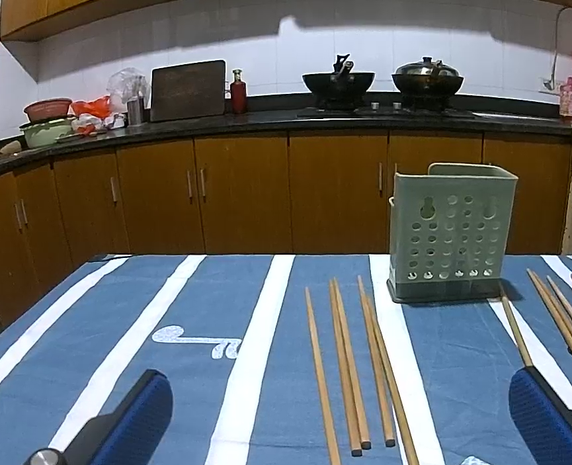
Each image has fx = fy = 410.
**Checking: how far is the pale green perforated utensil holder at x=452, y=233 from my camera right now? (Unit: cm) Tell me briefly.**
Approximately 40.4cm.

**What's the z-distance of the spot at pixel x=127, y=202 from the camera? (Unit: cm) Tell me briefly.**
Close to 171.8cm.

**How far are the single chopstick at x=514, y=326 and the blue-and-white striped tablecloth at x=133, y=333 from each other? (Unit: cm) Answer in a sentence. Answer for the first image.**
That's roughly 40.2cm.

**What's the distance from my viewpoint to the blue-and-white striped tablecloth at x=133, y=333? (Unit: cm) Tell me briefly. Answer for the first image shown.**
Depth: 40.7cm.

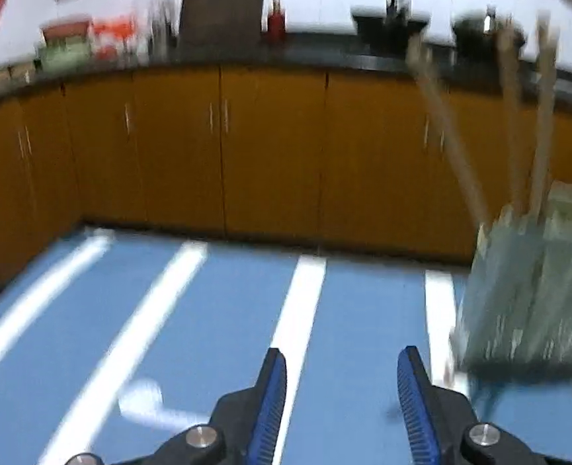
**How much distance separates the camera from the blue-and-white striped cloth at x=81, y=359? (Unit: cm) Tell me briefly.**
About 30.4cm.

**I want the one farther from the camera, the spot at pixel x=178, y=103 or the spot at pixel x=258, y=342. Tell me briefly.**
Farther: the spot at pixel x=178, y=103

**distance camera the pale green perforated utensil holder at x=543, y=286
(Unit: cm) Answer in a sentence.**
That's 23.4cm.

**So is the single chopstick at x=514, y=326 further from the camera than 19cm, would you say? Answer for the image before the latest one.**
yes

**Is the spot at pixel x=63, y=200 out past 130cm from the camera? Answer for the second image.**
yes

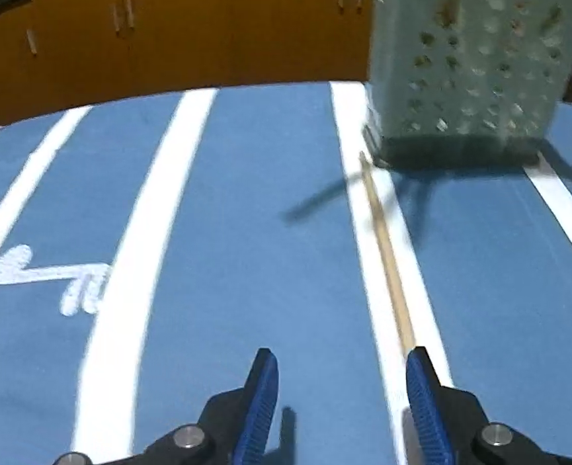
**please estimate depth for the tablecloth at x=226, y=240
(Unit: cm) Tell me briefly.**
About 21.8cm from the camera.

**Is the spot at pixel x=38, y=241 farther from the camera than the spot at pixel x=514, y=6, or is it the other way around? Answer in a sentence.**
The spot at pixel x=38, y=241 is deeper.

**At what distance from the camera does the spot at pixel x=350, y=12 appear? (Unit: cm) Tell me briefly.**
120.5cm, roughly.

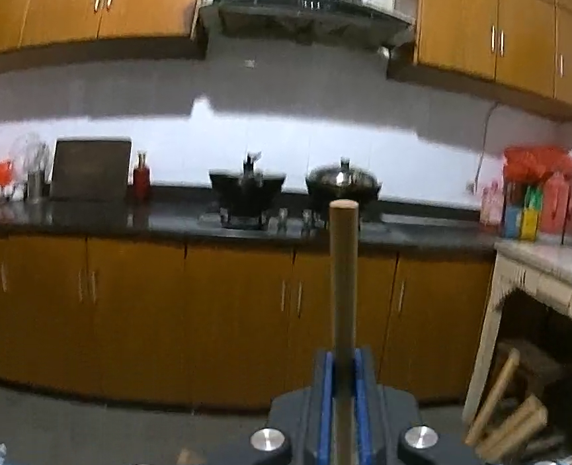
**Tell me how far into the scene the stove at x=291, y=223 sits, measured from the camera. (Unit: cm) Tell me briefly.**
Maybe 155.6cm.

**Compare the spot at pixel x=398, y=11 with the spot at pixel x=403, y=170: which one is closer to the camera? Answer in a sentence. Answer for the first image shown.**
The closer one is the spot at pixel x=403, y=170.

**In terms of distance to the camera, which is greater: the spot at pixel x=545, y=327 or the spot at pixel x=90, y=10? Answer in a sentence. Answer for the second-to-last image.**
The spot at pixel x=90, y=10 is further.

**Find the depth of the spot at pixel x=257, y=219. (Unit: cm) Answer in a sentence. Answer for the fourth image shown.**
That's 158.2cm.

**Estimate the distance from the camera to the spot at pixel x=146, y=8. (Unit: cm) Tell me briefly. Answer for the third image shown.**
Approximately 118.0cm.

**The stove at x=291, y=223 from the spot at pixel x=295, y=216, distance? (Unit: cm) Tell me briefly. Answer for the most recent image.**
Roughly 8.7cm in a straight line.

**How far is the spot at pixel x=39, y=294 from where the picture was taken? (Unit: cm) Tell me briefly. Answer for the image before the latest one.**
19.8cm, roughly.

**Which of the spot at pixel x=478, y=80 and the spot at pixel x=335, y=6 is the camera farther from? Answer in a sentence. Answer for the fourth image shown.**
The spot at pixel x=478, y=80 sits farther back.

